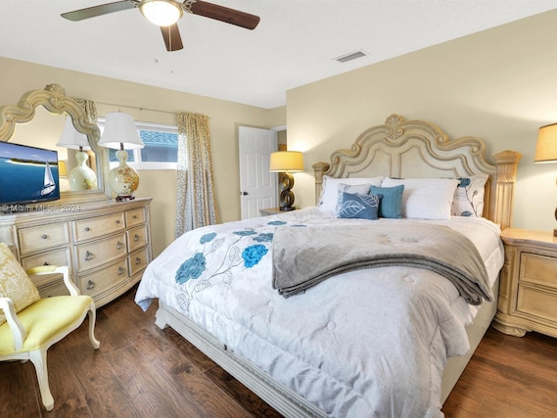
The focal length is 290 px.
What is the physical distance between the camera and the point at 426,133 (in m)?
2.96

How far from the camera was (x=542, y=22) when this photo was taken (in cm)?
236

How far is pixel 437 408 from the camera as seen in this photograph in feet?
3.09

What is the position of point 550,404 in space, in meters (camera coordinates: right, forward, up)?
(1.41, 1.54, -1.02)

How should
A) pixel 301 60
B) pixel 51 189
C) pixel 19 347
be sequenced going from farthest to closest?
pixel 301 60, pixel 51 189, pixel 19 347

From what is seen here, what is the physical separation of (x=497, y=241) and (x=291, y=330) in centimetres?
181

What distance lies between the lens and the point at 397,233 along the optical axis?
1.62 metres

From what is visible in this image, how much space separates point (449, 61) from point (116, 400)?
12.4 ft

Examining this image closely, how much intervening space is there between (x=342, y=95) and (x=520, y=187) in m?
2.08

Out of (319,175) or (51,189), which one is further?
(319,175)

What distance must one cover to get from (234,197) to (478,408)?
12.8 ft

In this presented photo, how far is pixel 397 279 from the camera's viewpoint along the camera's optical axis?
1.18 metres

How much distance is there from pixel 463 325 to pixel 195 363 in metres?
1.57

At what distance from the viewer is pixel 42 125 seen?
2.55 metres

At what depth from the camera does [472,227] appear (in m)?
2.13

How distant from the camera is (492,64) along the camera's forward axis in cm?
260

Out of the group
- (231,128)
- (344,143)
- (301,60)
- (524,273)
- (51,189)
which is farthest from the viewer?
(231,128)

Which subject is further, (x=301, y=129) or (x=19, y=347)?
(x=301, y=129)

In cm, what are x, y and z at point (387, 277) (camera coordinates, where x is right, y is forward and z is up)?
(44, 119, -28)

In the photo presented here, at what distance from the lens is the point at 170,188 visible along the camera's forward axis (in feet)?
13.1

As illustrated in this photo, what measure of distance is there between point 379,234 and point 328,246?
377 millimetres

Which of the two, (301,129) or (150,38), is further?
(301,129)

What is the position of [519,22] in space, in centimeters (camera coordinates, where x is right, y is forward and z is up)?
(199, 245, 155)
